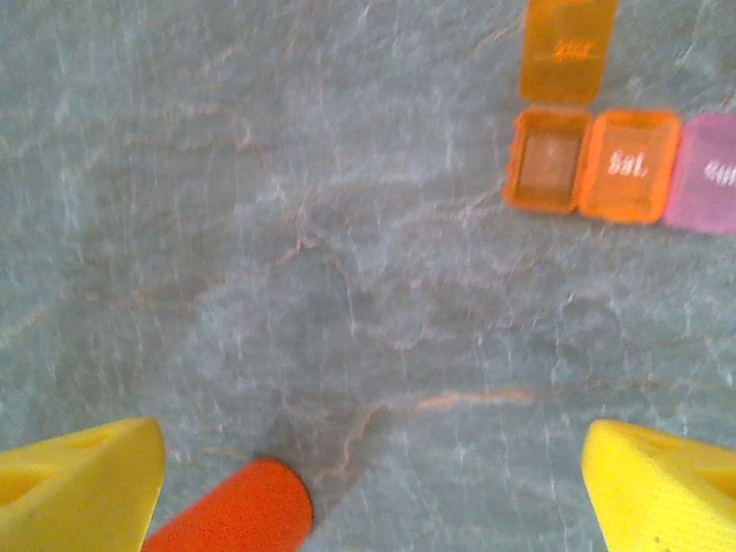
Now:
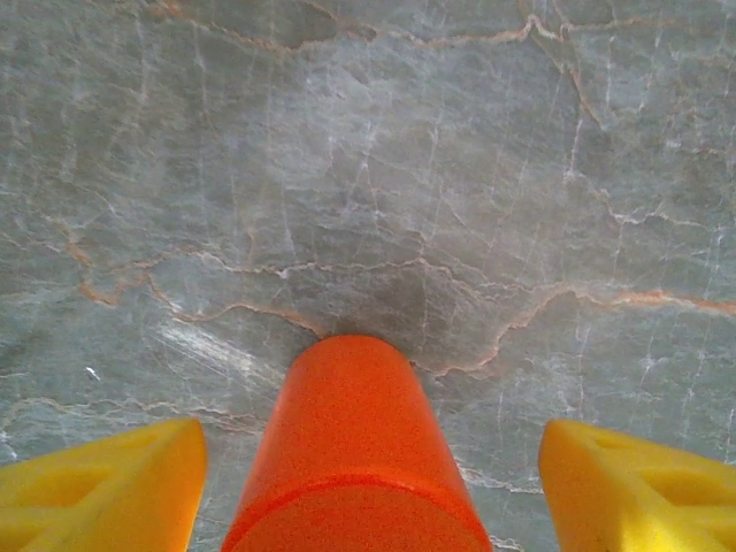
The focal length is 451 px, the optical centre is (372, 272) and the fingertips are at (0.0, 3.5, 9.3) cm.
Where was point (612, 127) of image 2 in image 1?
[369, 286]
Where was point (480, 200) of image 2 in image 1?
[305, 357]
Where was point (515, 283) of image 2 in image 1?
[344, 408]
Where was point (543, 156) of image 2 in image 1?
[333, 319]
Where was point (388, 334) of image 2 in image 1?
[281, 456]
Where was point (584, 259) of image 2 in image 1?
[384, 381]
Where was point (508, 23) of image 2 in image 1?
[288, 246]
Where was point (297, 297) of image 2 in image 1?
[229, 441]
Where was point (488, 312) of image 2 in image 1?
[333, 432]
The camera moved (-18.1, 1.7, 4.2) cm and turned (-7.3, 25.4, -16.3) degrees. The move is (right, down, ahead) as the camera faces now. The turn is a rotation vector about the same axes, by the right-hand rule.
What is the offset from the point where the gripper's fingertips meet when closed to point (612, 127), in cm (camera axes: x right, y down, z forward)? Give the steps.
Same point in image 1: (369, 286)
Lens distortion: small
Without the rotation = (369, 286) rotated by (7.3, -25.4, 16.3) degrees = (161, 194)
Shift in x = 161 - 612 = -451 px
Pixels from centre = 161 - 372 = -211 px
Depth = (focal length * move right - pixels from centre * move ahead) / shift = (451 * (-18.1) - (-211) * 4.2) / (-451) = (-8163.1 - (-886.2)) / (-451) = -7276.9 / (-451) = 16.1 cm
Right of the camera = (x - centre x) * depth / focal length = (612 - 372) * 16.1 / 451 = 8.6 cm
Down from the camera = (y - centre y) * depth / focal length = (127 - 272) * 16.1 / 451 = -5.2 cm
From the fingertips = (right, down, depth) - fingertips = (8.6, -5.2, 16.1) - (0.0, 3.5, 9.3) = (8.6, -8.7, 6.8) cm
Would the fingertips close on that exact spot? no
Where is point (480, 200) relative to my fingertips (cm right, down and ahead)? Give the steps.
Same point in image 1: (305, 357)
Lens distortion: small
Without the rotation = (305, 357) rotated by (7.3, -25.4, 16.3) degrees = (57, 251)
Shift in x = 57 - 480 = -423 px
Pixels from centre = 57 - 372 = -315 px
Depth = (focal length * move right - pixels from centre * move ahead) / shift = (451 * (-18.1) - (-315) * 4.2) / (-423) = (-8163.1 - (-1323)) / (-423) = -6840.1 / (-423) = 16.2 cm
Right of the camera = (x - centre x) * depth / focal length = (480 - 372) * 16.2 / 451 = 3.9 cm
Down from the camera = (y - centre y) * depth / focal length = (200 - 272) * 16.2 / 451 = -2.6 cm
From the fingertips = (right, down, depth) - fingertips = (3.9, -2.6, 16.2) - (0.0, 3.5, 9.3) = (3.9, -6.1, 6.9) cm
Would the fingertips close on that exact spot? no
